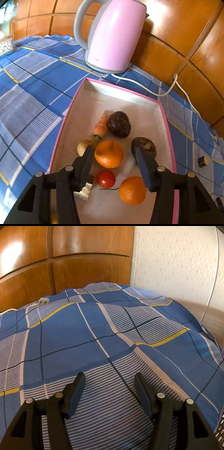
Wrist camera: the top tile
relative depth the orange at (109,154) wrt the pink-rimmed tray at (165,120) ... -0.083m
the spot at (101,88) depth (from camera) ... 0.220m
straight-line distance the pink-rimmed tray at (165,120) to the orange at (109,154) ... 0.147m
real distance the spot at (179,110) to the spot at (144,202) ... 0.320m
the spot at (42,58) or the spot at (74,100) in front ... The spot at (74,100)
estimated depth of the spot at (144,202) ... 0.112m
